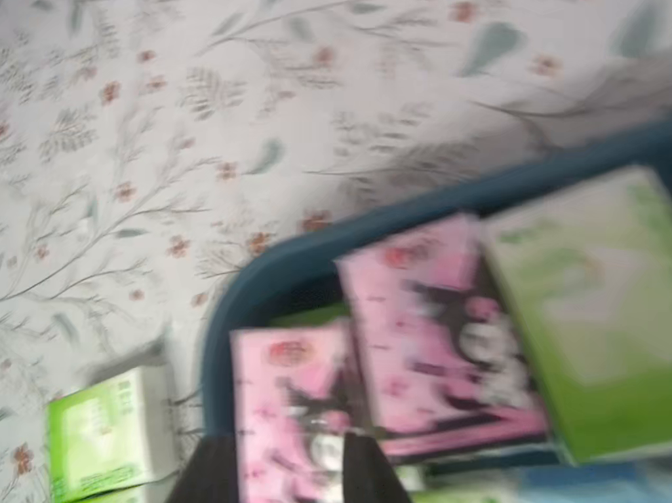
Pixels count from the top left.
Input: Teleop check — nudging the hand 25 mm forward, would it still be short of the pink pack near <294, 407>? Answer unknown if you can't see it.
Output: Yes.
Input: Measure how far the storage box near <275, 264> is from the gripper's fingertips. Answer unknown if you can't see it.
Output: 92 mm.
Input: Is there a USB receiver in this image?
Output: No.
